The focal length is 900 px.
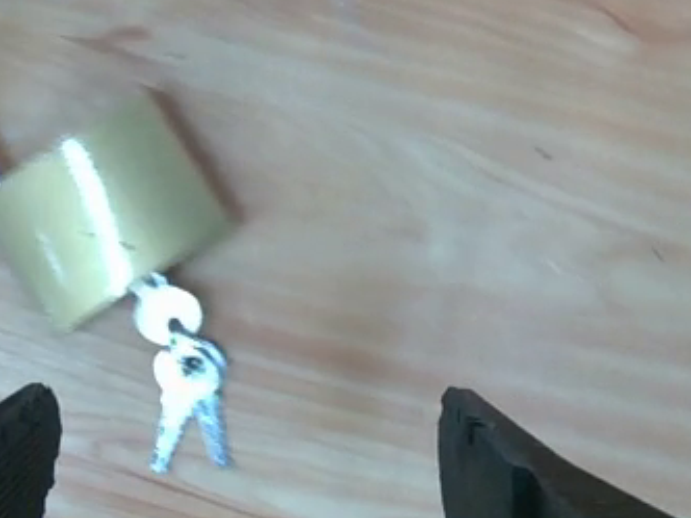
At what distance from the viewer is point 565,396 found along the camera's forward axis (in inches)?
11.42

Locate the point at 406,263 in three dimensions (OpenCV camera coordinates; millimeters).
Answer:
(19, 2, 287)

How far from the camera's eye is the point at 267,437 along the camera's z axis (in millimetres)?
289

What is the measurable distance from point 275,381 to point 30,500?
16.3 cm

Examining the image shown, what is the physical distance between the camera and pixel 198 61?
0.28 m

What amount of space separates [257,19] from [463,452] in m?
0.19

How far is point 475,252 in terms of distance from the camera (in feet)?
0.94

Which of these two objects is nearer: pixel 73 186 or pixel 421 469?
pixel 73 186

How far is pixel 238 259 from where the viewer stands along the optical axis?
28.6 cm

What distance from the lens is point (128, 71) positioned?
0.28 metres

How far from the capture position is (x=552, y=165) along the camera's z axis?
28.6cm

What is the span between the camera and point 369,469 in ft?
0.95

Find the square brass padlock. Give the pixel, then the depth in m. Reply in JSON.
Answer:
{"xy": [98, 227], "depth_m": 0.272}

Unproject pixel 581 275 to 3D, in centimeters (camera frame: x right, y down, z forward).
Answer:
(7.4, 0.6, 28.8)

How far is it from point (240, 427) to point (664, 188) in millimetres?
154

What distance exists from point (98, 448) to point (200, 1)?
0.485ft
